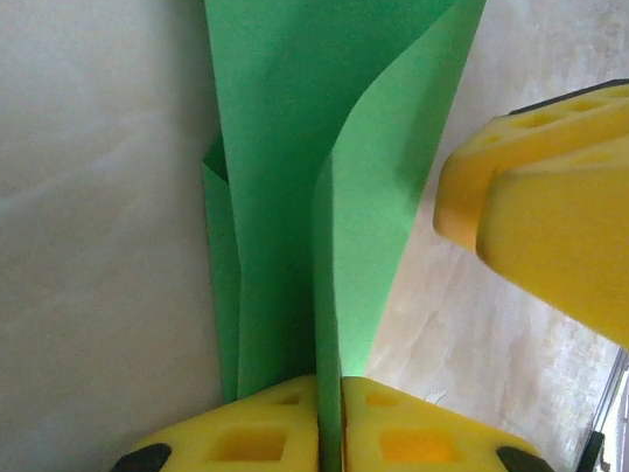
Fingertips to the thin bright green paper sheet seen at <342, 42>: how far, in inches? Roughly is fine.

3

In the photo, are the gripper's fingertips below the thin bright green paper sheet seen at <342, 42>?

yes

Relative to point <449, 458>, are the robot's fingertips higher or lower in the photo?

higher

